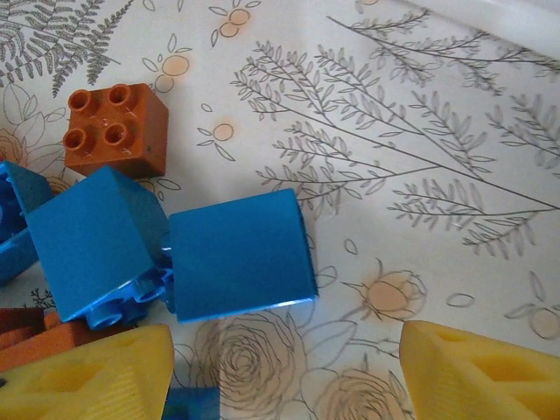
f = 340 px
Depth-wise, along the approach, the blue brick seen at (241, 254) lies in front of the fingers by 0.012 m.
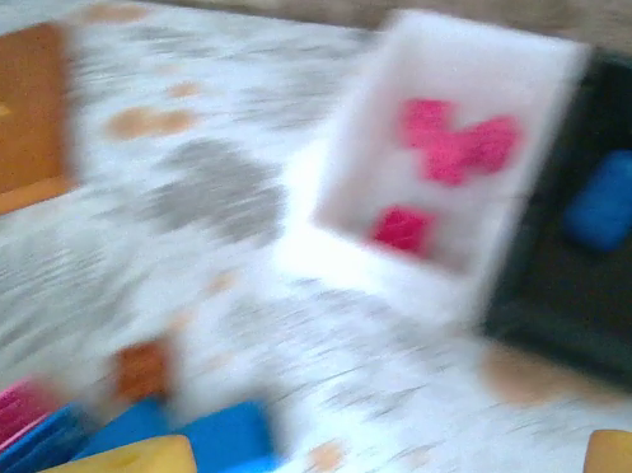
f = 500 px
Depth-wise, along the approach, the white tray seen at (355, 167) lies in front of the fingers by 0.253 m.
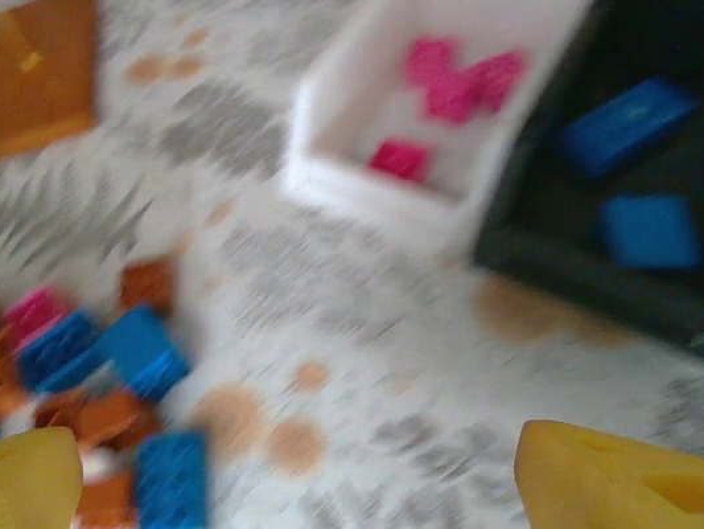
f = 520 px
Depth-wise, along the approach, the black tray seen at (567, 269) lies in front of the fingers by 0.149 m.
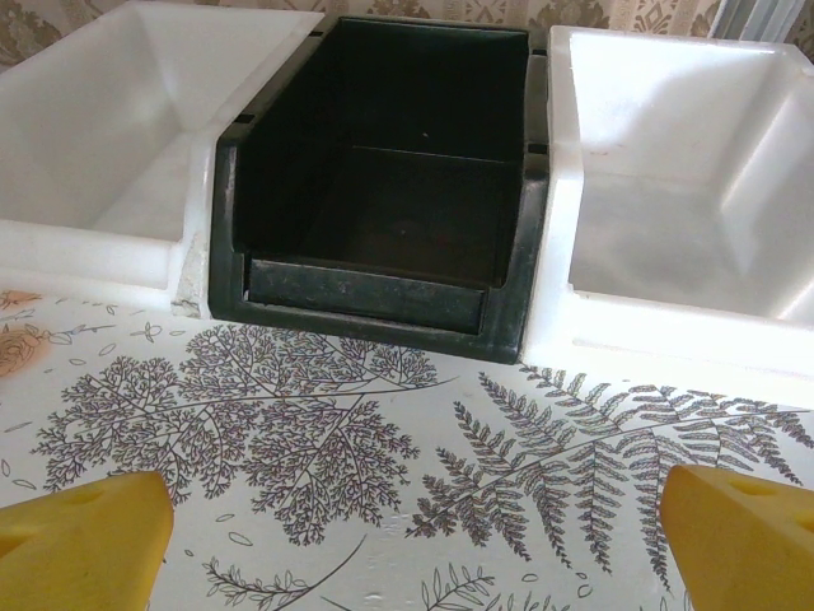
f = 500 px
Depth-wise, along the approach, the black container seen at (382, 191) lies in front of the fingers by 0.221 m.
